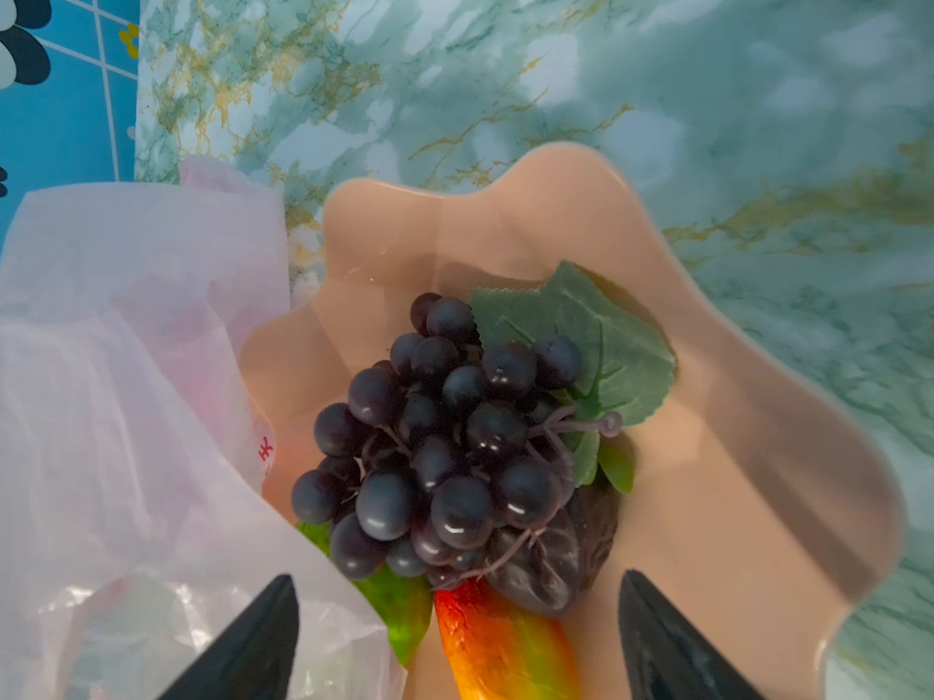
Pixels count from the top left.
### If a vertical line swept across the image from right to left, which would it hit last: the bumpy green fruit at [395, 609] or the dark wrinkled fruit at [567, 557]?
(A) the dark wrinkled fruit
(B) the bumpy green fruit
(B)

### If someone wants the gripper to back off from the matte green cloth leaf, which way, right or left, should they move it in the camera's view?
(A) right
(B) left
(B)

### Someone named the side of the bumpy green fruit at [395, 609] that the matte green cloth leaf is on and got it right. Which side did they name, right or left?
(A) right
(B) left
(A)

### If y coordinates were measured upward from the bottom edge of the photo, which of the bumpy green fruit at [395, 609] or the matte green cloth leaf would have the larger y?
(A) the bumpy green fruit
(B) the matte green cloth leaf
(B)

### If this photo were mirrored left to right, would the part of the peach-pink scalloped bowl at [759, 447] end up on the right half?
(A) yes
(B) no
(B)

